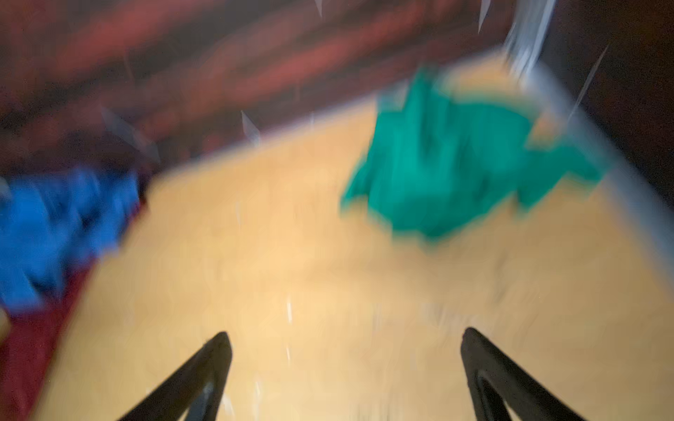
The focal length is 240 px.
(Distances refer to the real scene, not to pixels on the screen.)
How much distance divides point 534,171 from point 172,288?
49.4 centimetres

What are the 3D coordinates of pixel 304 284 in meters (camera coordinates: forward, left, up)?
(0.293, 0.041, -0.091)

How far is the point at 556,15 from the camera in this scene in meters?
0.307

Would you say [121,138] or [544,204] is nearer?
[544,204]

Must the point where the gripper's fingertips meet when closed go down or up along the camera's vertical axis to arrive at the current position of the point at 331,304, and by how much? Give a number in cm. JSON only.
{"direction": "down", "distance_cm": 5.4}

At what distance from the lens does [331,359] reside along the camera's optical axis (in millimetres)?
242

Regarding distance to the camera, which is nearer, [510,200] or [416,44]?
[510,200]

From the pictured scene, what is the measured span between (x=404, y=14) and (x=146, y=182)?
0.620 meters

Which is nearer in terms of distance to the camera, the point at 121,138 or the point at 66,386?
the point at 66,386

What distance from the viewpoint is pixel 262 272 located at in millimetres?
323

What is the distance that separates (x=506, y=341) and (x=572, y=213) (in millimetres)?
136

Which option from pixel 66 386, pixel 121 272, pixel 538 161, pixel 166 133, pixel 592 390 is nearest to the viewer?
pixel 592 390

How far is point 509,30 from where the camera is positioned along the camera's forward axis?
0.353 metres

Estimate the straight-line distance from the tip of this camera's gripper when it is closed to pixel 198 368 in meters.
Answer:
0.047

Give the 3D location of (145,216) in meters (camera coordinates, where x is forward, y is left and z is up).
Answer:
(0.494, 0.403, -0.020)

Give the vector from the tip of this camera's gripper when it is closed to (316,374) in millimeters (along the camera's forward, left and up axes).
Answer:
(146, 21, -110)

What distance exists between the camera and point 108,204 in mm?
489

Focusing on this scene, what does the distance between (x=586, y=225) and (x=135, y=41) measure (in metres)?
0.608

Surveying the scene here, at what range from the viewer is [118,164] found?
0.553m

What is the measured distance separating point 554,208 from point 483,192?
7.8 centimetres

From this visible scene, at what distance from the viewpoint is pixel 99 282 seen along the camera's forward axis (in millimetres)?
441

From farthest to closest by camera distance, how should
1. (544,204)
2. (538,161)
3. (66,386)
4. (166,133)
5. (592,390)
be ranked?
(166,133) > (66,386) > (544,204) > (538,161) > (592,390)

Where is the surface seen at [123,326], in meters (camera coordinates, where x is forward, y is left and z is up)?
(0.366, 0.334, -0.175)

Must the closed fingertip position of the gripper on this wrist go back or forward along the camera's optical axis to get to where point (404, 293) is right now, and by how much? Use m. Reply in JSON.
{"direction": "forward", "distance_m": 0.155}

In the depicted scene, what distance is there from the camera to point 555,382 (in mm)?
181

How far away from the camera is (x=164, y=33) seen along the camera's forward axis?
346 mm

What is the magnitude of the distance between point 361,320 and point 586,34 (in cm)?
40.2
